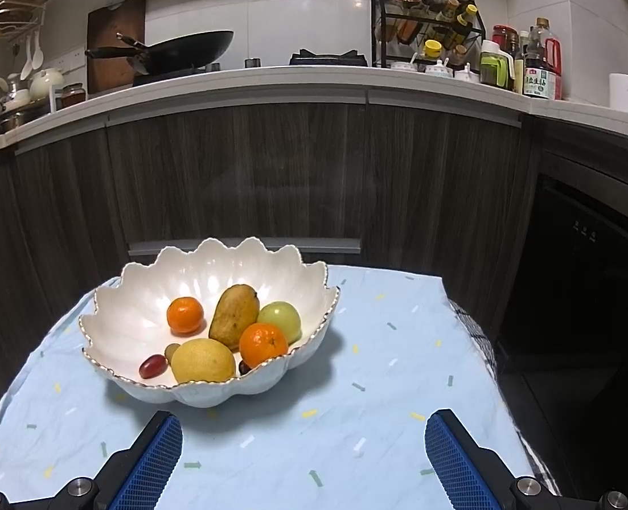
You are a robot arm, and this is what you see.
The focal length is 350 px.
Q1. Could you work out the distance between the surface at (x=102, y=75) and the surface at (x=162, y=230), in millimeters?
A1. around 859mm

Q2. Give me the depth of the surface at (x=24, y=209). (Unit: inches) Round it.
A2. around 30in

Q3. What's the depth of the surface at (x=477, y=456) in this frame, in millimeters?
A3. around 75mm

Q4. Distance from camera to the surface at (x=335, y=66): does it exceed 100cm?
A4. no

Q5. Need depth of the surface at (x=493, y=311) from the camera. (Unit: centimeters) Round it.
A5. around 85cm

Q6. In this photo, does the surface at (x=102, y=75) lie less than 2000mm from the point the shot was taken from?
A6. yes

